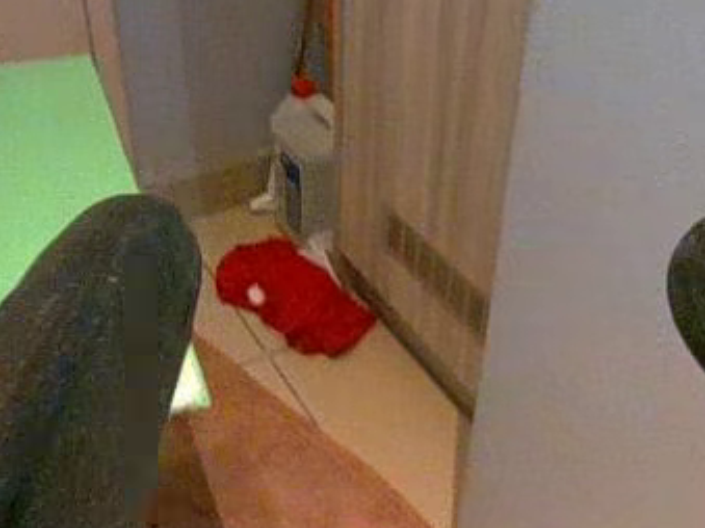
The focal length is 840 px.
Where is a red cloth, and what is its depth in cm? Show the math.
Position in the image: (319, 319)
Endpoints: (270, 325), (317, 267)
Apparent size = √((317 − 270)² + (325 − 267)²) = 75 px
Real size ≈ 11.0 cm
Distance = focal length × real size / apparent size = 840 × 11.0 / 75 = 123.2 cm
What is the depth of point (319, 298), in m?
1.20
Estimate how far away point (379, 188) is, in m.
1.07
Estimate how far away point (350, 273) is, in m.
1.21
